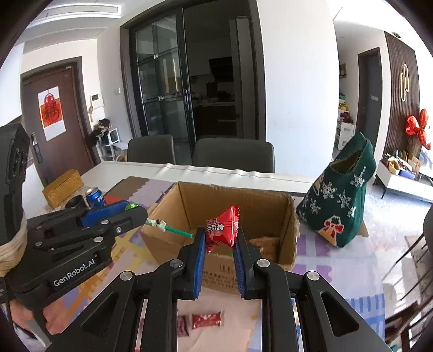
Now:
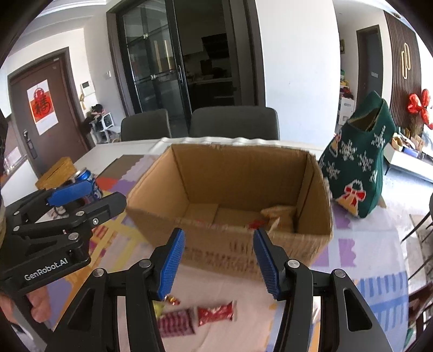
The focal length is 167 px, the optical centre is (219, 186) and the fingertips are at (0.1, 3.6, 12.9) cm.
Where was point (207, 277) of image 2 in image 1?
[202, 291]
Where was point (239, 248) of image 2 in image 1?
[226, 269]
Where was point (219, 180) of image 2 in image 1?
[216, 213]
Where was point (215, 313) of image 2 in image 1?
[206, 319]
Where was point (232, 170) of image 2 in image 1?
[227, 207]
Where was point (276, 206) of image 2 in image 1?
[263, 237]
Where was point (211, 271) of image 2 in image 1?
[205, 287]
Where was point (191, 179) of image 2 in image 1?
[193, 211]
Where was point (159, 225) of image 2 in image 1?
[166, 246]
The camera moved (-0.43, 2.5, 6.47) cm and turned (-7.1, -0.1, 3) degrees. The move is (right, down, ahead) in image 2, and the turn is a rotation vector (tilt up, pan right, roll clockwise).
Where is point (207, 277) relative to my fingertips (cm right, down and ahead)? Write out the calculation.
Match in image 1: (202, 291)
Lens distortion: too large to triangulate
Estimated depth ≈ 24.4 cm
Right of the camera ≈ -1.9 cm
Down from the camera ≈ 14.9 cm
From the fingertips = (right, down, depth) − fingertips = (-1.9, 14.9, 24.4) − (0.1, 3.6, 12.9) = (-2.0, 11.3, 11.5) cm
Is that point where the fingertips would close? no
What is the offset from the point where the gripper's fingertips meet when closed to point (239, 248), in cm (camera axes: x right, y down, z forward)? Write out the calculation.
Match in image 1: (226, 269)
Lens distortion: small
With the camera's turn undone = (226, 269) rotated by (7.1, 0.1, -3) degrees = (230, 244)
Shift in x = 230 − 239 = -9 px, too small to triangulate
Estimated depth ≈ 15.6 cm
Right of the camera ≈ 2.0 cm
Down from the camera ≈ 6.1 cm
From the fingertips = (right, down, depth) − fingertips = (2.0, 6.1, 15.6) − (0.1, 3.6, 12.9) = (1.9, 2.5, 2.7) cm
Is that point where the fingertips would close? no
